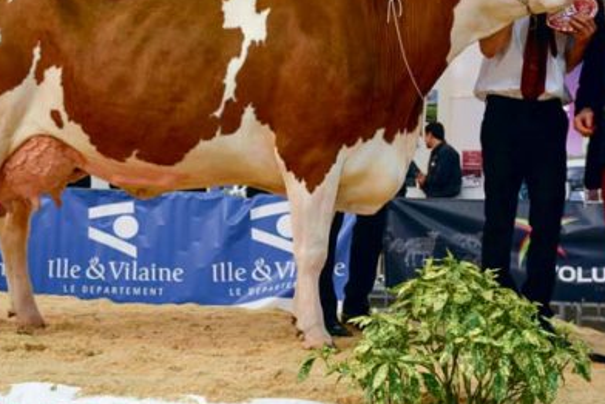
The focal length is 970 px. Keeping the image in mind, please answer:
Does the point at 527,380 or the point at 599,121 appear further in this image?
the point at 599,121

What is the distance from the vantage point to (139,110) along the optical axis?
4.31 meters

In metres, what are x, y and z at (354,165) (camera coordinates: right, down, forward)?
(0.23, -0.16, 4.23)

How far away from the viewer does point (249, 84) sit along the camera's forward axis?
421 cm

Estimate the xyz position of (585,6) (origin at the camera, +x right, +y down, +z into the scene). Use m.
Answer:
(1.18, -0.81, 3.99)

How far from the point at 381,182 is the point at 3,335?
1.95 meters

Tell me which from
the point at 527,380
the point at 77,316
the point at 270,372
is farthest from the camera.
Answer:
the point at 77,316

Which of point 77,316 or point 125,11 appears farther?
point 77,316

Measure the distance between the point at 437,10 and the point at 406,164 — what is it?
0.70 metres

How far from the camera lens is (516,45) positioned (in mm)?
4241

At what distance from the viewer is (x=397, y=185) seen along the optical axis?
14.0 ft

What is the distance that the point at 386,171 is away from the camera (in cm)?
425

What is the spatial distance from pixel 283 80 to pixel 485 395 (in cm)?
166

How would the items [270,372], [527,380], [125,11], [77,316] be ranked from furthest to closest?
1. [77,316]
2. [125,11]
3. [270,372]
4. [527,380]

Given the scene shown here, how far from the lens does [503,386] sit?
3025 millimetres

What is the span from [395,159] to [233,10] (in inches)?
38.6

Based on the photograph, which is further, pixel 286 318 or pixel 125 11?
pixel 286 318

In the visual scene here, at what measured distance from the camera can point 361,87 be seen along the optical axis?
13.6 ft

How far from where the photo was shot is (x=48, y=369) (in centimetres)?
385

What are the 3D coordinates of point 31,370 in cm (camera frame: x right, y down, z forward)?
(-105, 65, 383)

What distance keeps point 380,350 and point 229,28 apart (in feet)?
5.91

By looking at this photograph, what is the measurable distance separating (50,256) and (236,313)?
3242 mm

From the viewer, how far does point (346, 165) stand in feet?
13.9
